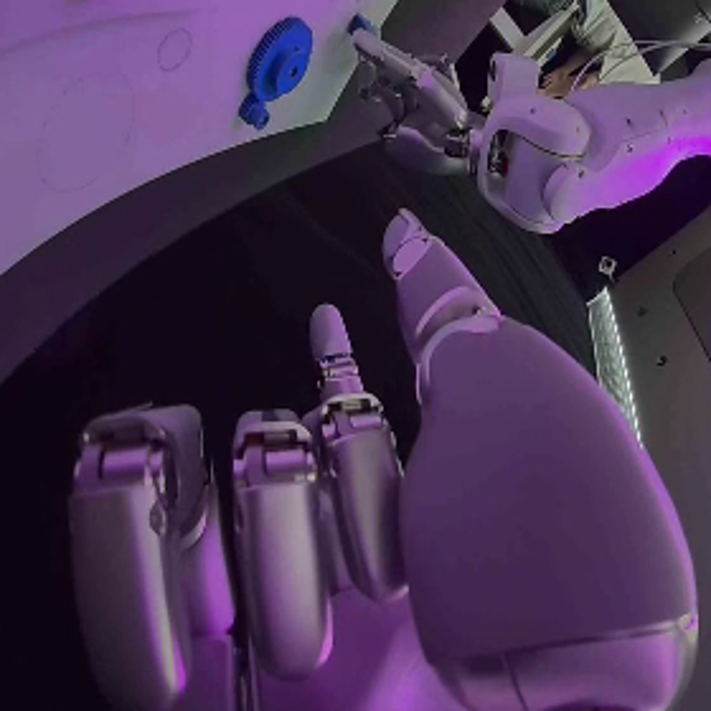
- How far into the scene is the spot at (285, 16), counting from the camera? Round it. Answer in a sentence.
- The spot at (285, 16) is at a depth of 0.21 m.
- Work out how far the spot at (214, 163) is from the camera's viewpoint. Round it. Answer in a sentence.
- In camera coordinates, the spot at (214, 163) has a depth of 0.30 m.
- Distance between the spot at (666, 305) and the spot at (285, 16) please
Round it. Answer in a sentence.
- The distance from the spot at (666, 305) to the spot at (285, 16) is 2.53 m.
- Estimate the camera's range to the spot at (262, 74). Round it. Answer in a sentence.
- The spot at (262, 74) is at a depth of 0.23 m.
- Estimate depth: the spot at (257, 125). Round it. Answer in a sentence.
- In this image, the depth of the spot at (257, 125) is roughly 0.27 m.
